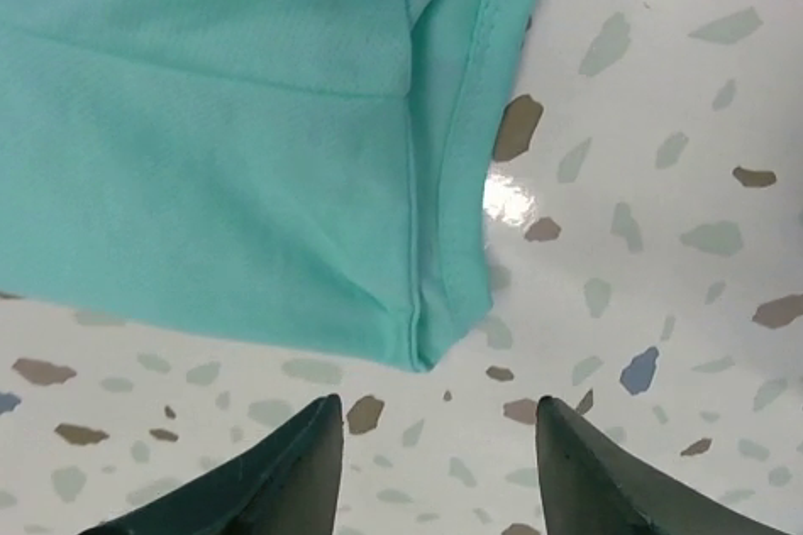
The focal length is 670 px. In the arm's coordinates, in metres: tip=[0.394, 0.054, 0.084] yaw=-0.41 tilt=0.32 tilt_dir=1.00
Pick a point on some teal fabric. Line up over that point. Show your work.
Teal fabric: at (199, 122)
Where the gripper would land: (427, 258)
Error right in the image ≈ -0.064 m
Error up in the image ≈ 0.044 m
Image right, in the arm's axes = (cos(yaw), sin(yaw)) = (cos(-0.41), sin(-0.41)) = (0.917, -0.399)
Image up, in the arm's axes = (-sin(yaw), cos(yaw)) = (0.399, 0.917)
Move = error right × image right + error up × image up = -0.064 × (0.917, -0.399) + 0.044 × (0.399, 0.917) = (-0.041, 0.066) m
Goal = tip + move = (0.394, 0.054) + (-0.041, 0.066) = (0.353, 0.120) m
Distance to move = √((-0.041)² + 0.066²) = 0.078 m
Lined up to begin with (within 0.02 m)? 0.078 ≥ 0.02, so no
